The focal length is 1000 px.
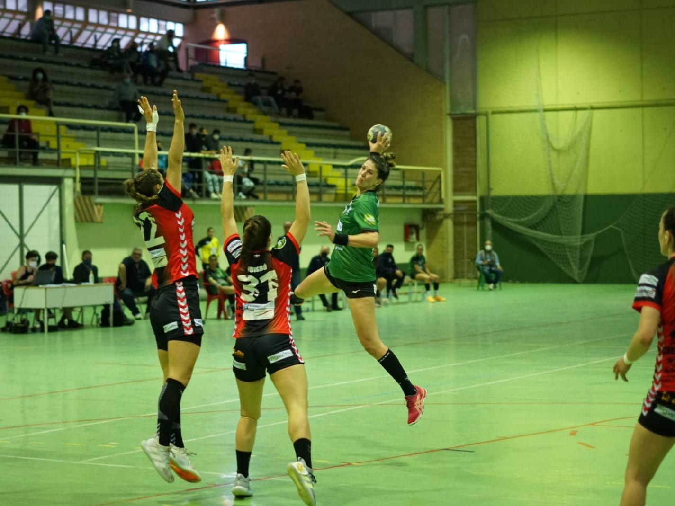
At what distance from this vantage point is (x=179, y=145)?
7.16 meters

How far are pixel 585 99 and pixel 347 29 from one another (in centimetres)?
932

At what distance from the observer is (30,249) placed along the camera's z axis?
2338cm

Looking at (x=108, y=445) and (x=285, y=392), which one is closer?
(x=285, y=392)

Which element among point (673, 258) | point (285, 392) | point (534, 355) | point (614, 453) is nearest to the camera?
point (673, 258)

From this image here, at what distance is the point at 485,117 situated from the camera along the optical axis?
34.2 m

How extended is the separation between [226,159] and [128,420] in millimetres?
3597

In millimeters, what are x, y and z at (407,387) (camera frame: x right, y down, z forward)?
(609, 1169, 8713)

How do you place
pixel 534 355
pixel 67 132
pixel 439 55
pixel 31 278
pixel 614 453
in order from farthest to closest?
1. pixel 439 55
2. pixel 67 132
3. pixel 31 278
4. pixel 534 355
5. pixel 614 453

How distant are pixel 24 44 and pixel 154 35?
8198 millimetres

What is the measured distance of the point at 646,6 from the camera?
103 ft

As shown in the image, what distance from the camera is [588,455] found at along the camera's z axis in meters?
7.61

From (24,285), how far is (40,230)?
3.96 meters

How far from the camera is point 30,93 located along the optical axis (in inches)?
1087

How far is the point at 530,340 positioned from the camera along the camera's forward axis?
16.1 metres

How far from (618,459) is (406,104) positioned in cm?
2903

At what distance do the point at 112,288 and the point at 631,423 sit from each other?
1227 cm

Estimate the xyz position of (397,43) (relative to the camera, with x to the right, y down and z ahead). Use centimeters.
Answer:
(215, -748, 3576)

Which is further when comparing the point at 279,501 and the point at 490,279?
the point at 490,279

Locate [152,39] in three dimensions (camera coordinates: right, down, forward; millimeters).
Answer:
(-7195, -8281, 38909)

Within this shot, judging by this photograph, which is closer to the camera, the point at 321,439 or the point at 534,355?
the point at 321,439

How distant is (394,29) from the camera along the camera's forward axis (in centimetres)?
3573

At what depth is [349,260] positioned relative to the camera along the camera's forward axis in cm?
872
